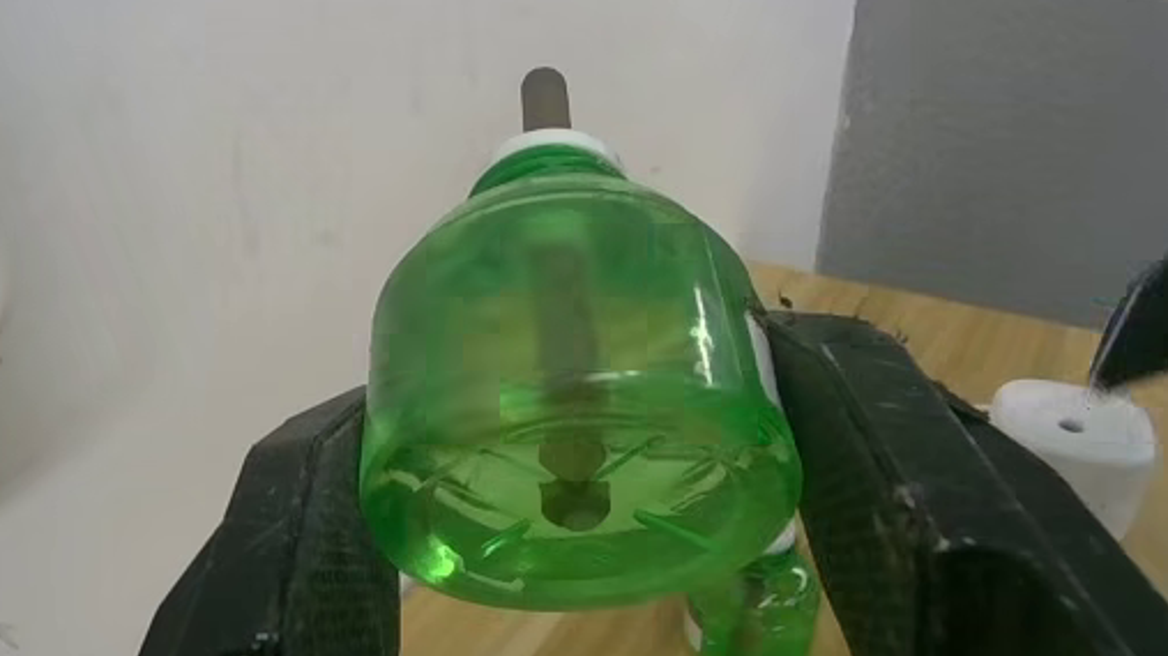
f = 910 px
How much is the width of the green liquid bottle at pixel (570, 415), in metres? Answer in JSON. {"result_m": 0.042}
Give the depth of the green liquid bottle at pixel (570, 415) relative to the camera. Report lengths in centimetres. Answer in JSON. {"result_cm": 7.7}
